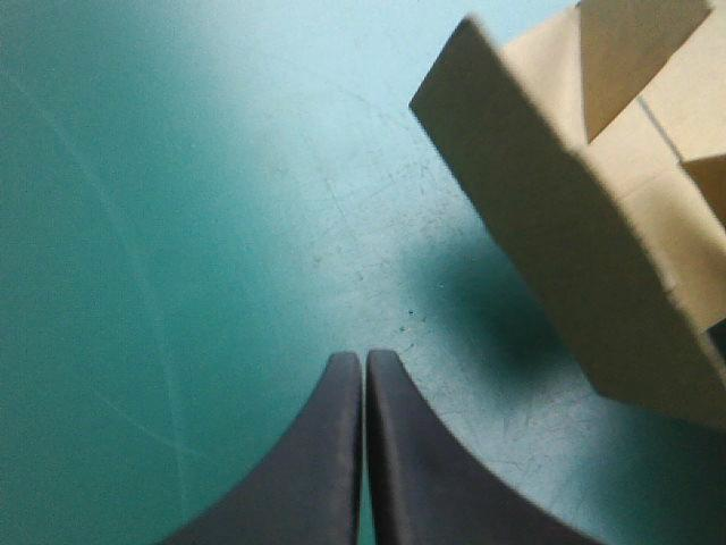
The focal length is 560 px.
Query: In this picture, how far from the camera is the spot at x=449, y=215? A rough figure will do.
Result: About 42 cm
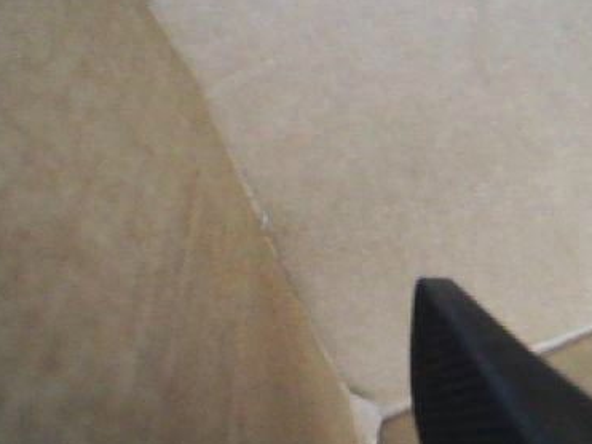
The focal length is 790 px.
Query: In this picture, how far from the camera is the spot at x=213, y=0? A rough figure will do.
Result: About 17 cm
